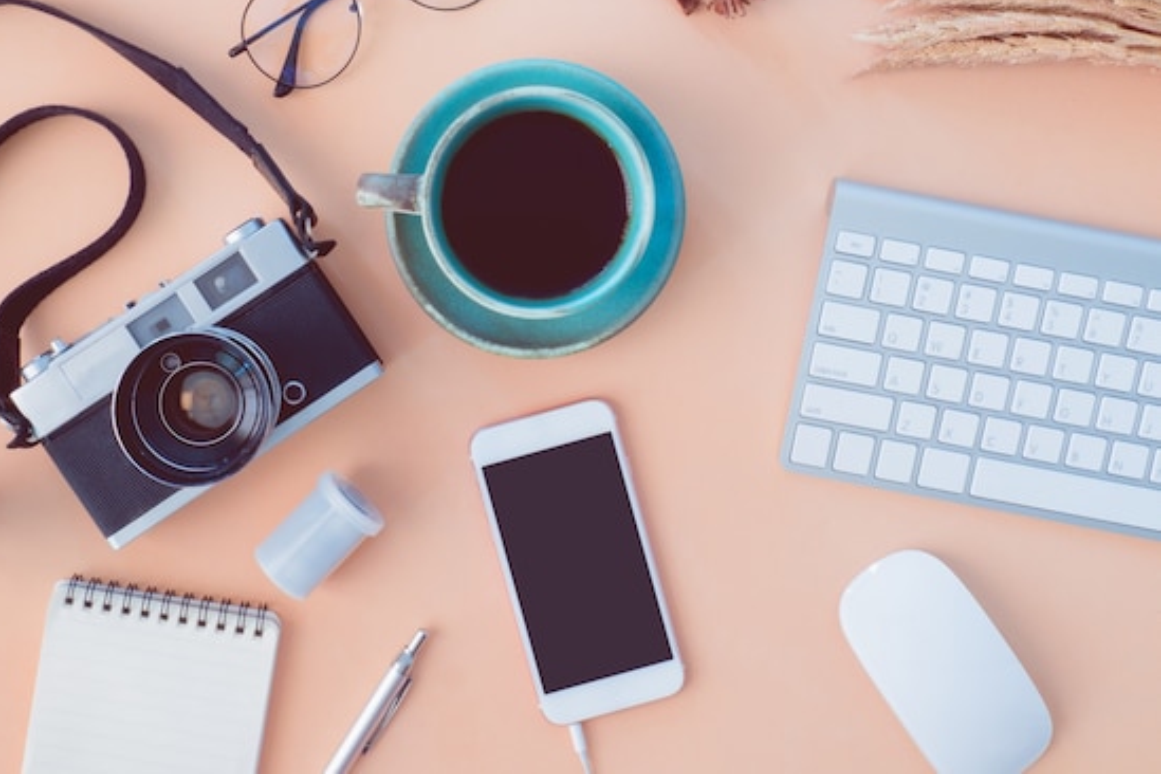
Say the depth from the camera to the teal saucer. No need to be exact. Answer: 28 in
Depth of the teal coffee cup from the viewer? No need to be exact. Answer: 28 in
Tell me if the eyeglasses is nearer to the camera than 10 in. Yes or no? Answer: no
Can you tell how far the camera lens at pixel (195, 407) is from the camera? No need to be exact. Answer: 29 in
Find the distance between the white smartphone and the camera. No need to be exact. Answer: 30 in
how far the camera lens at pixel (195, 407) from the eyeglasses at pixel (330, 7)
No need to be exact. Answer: 7 in
